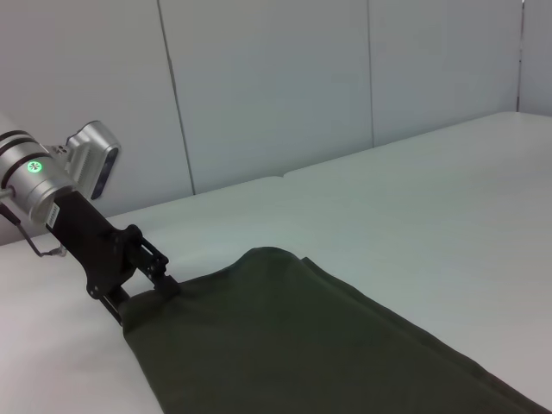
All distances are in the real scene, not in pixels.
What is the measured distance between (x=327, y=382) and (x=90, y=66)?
0.611 meters

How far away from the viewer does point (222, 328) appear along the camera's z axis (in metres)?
0.497

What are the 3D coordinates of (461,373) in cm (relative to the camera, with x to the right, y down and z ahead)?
(13.7, 12.6, 40.1)

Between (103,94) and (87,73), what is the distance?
0.124ft

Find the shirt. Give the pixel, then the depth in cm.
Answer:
[285, 346], 45.7 cm

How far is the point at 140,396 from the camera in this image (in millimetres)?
427

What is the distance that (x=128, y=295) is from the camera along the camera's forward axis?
53.5 centimetres

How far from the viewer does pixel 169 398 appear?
414 millimetres

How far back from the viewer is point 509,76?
3.710 ft

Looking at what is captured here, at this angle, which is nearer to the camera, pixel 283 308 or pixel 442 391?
pixel 442 391

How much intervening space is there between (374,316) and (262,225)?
28.3cm

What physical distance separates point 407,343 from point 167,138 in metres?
0.578

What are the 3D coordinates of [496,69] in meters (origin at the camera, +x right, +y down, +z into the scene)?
(0.453, -0.293, 1.111)

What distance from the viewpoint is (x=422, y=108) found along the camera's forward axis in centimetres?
107.0

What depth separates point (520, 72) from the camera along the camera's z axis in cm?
112.7

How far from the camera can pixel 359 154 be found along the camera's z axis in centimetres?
101.5

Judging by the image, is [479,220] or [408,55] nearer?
[479,220]

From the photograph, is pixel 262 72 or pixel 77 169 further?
pixel 262 72
